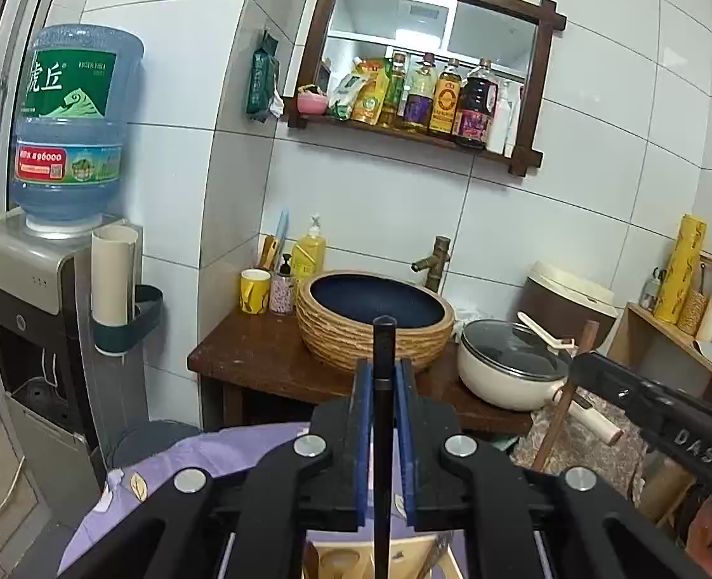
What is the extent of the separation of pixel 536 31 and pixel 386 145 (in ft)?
1.939

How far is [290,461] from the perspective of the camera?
0.248 feet

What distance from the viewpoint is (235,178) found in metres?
0.887

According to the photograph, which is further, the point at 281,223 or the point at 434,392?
the point at 281,223

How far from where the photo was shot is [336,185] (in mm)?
1112

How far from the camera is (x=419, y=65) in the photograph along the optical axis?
0.927 m

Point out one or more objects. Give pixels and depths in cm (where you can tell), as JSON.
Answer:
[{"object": "water dispenser", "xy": [58, 303]}, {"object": "dark wooden counter", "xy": [268, 360], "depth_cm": 85.9}, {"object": "white pot", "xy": [506, 379], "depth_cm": 75.3}, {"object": "black chopstick", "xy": [382, 493]}, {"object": "woven basin", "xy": [375, 319]}]

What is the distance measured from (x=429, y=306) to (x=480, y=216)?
1.068 feet

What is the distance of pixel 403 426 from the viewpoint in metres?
0.087

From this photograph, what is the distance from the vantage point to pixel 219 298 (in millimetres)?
950

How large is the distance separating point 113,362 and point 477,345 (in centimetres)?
81.9

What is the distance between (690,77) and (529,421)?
131.3cm

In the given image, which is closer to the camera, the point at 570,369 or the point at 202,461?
the point at 570,369

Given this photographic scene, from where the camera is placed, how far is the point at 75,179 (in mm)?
562

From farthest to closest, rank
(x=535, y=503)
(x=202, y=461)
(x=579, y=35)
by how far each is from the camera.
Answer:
(x=579, y=35)
(x=202, y=461)
(x=535, y=503)

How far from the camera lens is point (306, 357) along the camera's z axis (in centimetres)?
90.3

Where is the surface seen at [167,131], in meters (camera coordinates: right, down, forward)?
(-0.404, -0.327, 0.709)

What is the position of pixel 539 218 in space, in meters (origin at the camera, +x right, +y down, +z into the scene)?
(0.561, -0.215, 1.087)
